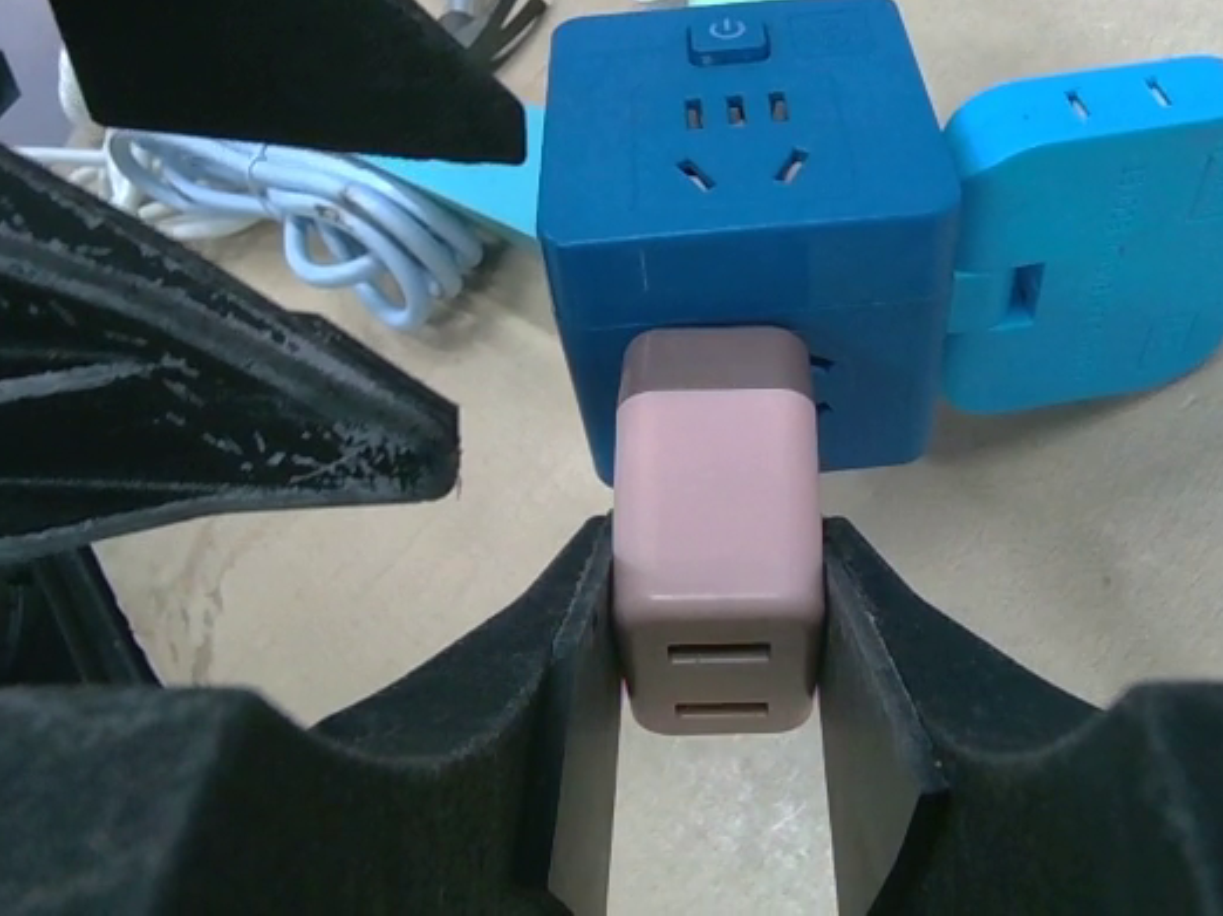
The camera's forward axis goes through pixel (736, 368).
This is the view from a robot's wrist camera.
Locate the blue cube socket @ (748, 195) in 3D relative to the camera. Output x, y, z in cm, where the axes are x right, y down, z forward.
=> (0.2, -2.4, 14.0)
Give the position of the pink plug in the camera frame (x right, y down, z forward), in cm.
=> (-0.2, 2.6, 11.7)
